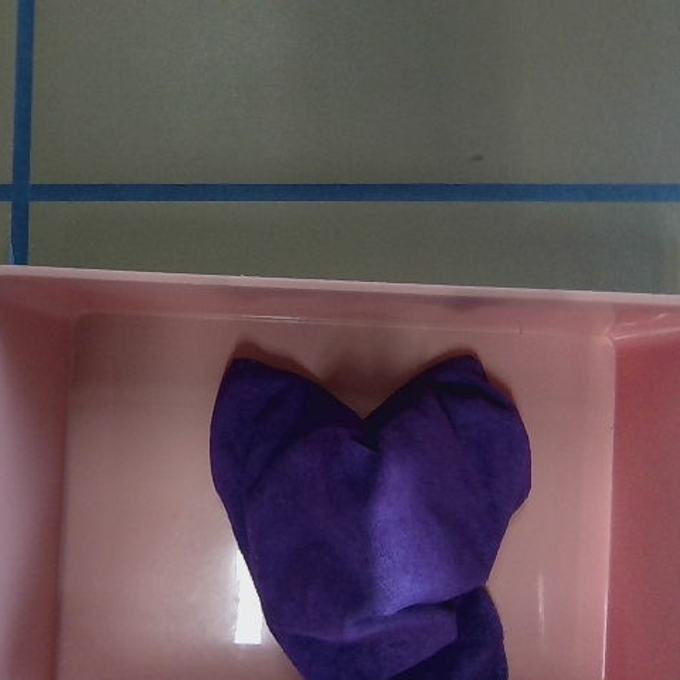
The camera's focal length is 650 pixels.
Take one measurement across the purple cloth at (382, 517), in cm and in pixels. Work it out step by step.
Real span ≈ 14.3 cm
Endpoints: (230, 517), (509, 517)
Span in pixels = 509 - 230 = 279 px
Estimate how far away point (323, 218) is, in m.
0.38
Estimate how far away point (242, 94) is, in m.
0.38
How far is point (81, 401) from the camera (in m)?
0.37
